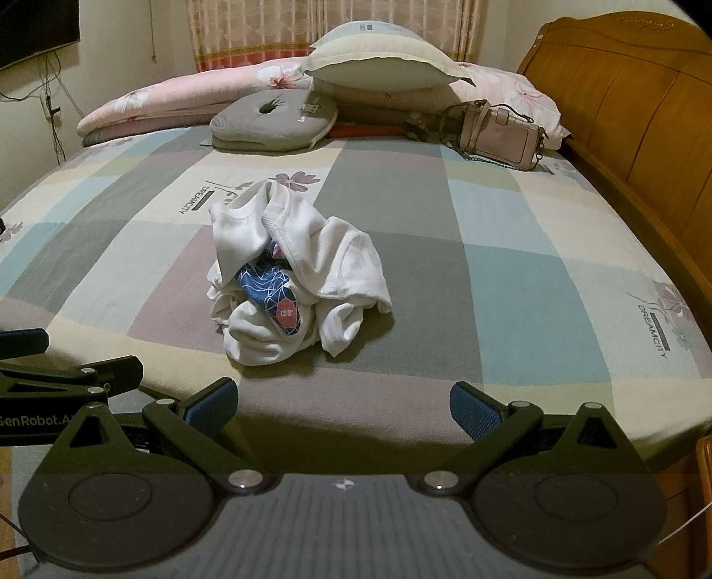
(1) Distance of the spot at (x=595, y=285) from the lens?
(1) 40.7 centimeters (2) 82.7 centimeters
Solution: (1) 40.7 centimeters
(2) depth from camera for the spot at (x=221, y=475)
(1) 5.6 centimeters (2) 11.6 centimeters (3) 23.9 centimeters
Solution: (1) 5.6 centimeters
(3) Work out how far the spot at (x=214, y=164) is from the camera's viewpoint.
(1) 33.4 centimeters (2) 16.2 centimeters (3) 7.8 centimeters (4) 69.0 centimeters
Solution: (4) 69.0 centimeters
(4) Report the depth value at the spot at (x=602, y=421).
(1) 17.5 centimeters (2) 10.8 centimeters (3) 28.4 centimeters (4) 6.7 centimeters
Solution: (4) 6.7 centimeters
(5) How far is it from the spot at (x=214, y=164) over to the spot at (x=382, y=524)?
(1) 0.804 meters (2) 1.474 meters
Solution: (1) 0.804 meters
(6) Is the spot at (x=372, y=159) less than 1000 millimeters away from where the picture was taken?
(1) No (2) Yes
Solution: (2) Yes
